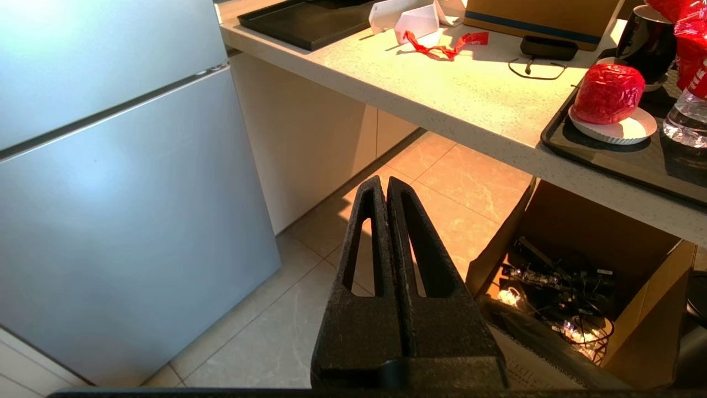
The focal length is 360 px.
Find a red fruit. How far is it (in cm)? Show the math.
Position in the image: (612, 87)
Edge pixels: (597, 123), (621, 65)
Apparent size = sqrt((621 - 597)**2 + (123 - 65)**2) = 63 px
True size ~ 7.8 cm
Distance = focal length * true size / apparent size = 360 * 7.8 / 63 = 44.6 cm
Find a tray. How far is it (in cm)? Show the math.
Position in the image: (307, 22)
Edge pixels: (242, 25), (369, 25)
Apparent size = 369 - 242 = 127 px
True size ~ 28.1 cm
Distance = focal length * true size / apparent size = 360 * 28.1 / 127 = 79.7 cm
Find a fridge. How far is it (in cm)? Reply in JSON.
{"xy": [138, 249], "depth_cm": 81.6}
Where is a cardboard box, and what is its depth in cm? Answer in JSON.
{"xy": [575, 21], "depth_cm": 65.8}
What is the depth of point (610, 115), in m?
0.462
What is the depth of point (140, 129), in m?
0.703
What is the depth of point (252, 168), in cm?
97.2
